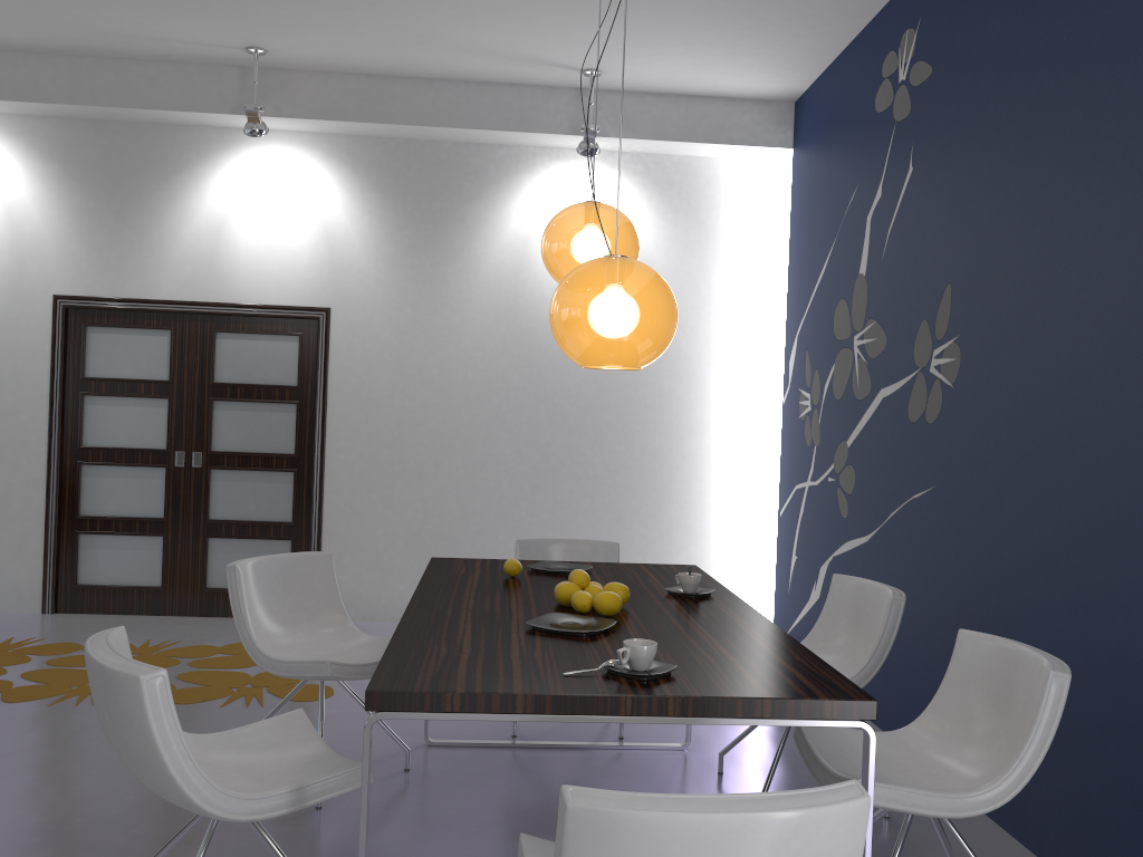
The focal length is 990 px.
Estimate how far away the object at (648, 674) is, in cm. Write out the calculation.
Opposite edges: (609, 673), (676, 664)
Physical size ≈ 16.3 cm
Size in the image = √((676 - 609)² + (673 - 664)²) = 68 px
Depth = focal length · physical size / size in the image = 990 · 16.3 / 68 = 237.3 cm
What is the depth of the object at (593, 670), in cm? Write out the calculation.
Opposite edges: (564, 676), (620, 661)
Physical size ≈ 13.6 cm
Size in the image = √((620 - 564)² + (676 - 661)²) = 58 px
Depth = focal length · physical size / size in the image = 990 · 13.6 / 58 = 232.1 cm
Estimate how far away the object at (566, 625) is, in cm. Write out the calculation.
Opposite edges: (527, 620), (611, 627)
Physical size ≈ 24.1 cm
Size in the image = √((611 - 527)² + (627 - 620)²) = 84 px
Depth = focal length · physical size / size in the image = 990 · 24.1 / 84 = 284.0 cm
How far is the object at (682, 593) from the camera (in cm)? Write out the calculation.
Opposite edges: (666, 590), (712, 593)
Physical size ≈ 16.3 cm
Size in the image = √((712 - 666)² + (593 - 590)²) = 46 px
Depth = focal length · physical size / size in the image = 990 · 16.3 / 46 = 350.8 cm
